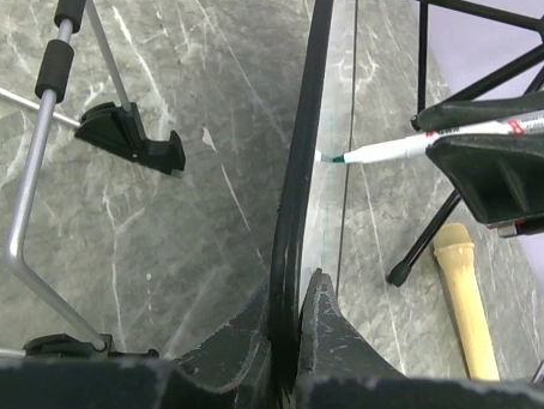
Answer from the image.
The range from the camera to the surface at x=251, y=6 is 0.52 metres.
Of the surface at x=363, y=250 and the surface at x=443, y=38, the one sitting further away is the surface at x=443, y=38.
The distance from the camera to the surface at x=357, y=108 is 0.59 metres.
